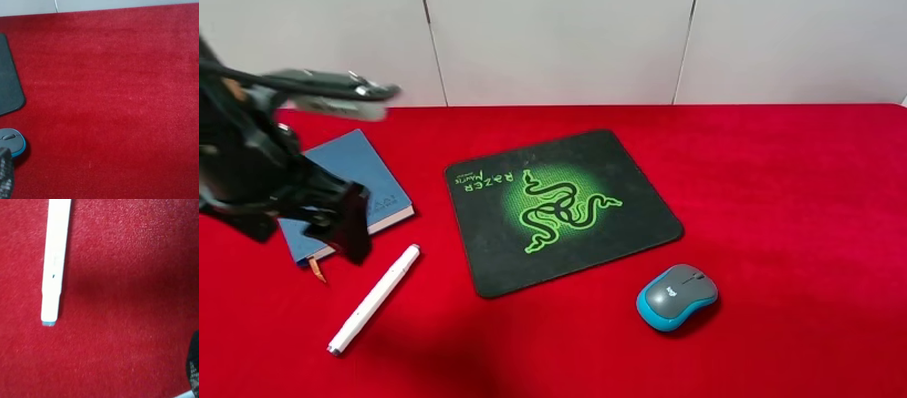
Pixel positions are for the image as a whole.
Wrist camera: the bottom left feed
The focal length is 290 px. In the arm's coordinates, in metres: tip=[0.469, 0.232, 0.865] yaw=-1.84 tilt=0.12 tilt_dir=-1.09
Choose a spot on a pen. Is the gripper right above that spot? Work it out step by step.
Pen: at (55, 246)
Spot straight below the gripper: (47, 275)
Error right in the image: about 0.007 m
Error up in the image: about 0.025 m
Image right, in the arm's axes = (cos(yaw), sin(yaw)) = (cos(-1.84), sin(-1.84)) = (-0.266, -0.964)
Image up, in the arm's axes = (-sin(yaw), cos(yaw)) = (0.964, -0.266)
Move = error right * image right + error up * image up = 0.007 * (-0.266, -0.964) + 0.025 * (0.964, -0.266) = (0.022, -0.013) m
New position = tip + move = (0.469, 0.232) + (0.022, -0.013) = (0.491, 0.219) m
Distance to move = sqrt(0.022^2 + (-0.013)^2) = 0.026 m
Lined up (within 0.02 m)? 0.026 >= 0.02, so no
